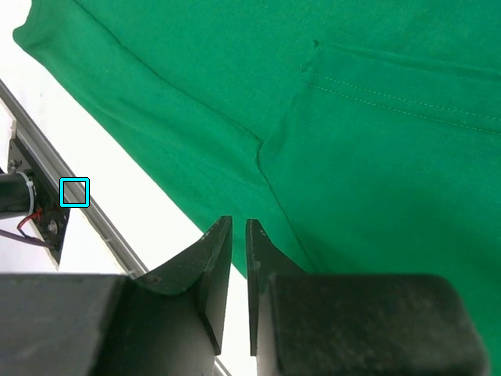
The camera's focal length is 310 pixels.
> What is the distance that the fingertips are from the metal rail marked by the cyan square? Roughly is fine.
Around 33 cm
